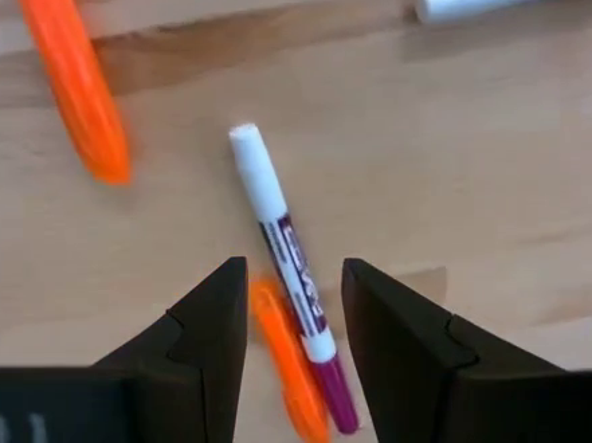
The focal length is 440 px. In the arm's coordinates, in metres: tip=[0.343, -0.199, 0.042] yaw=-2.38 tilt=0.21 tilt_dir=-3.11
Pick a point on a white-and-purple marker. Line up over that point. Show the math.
White-and-purple marker: at (286, 254)
Where the gripper would land: (279, 221)
Gap right in the picture ≈ 0.003 m
Gap up in the picture ≈ -0.013 m
Picture right, in the arm's axes = (cos(yaw), sin(yaw)) = (cos(-2.38), sin(-2.38)) = (-0.724, -0.690)
Picture up, in the arm's axes = (-sin(yaw), cos(yaw)) = (0.690, -0.724)
Move = gap right * picture right + gap up * picture up = 0.003 * (-0.724, -0.690) + (-0.013) * (0.690, -0.724) = (-0.011, 0.007) m
Goal = tip + move = (0.343, -0.199) + (-0.011, 0.007) = (0.332, -0.192) m
Distance to move = sqrt((-0.011)^2 + 0.007^2) = 0.013 m
Lined up already (within 0.02 m)? 0.013 < 0.02, so yes
